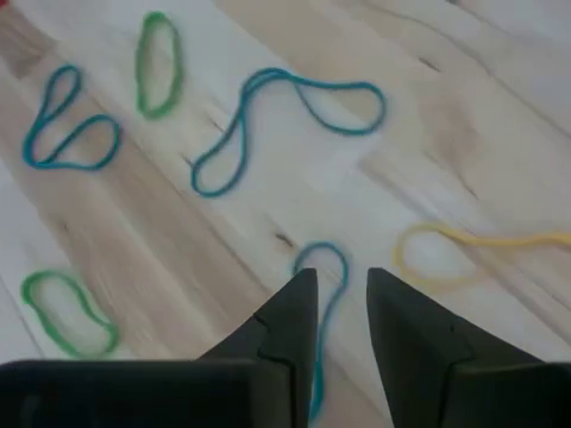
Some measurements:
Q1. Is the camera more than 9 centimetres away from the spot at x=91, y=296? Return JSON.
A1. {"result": true}

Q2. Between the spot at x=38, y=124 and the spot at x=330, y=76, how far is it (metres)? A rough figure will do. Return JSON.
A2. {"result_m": 0.21}

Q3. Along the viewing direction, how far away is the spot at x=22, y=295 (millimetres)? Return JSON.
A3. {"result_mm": 245}

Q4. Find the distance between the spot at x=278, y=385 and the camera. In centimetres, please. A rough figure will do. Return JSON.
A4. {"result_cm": 5}

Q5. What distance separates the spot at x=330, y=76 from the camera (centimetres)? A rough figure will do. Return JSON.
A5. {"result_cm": 21}

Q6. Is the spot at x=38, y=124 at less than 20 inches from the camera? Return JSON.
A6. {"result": true}

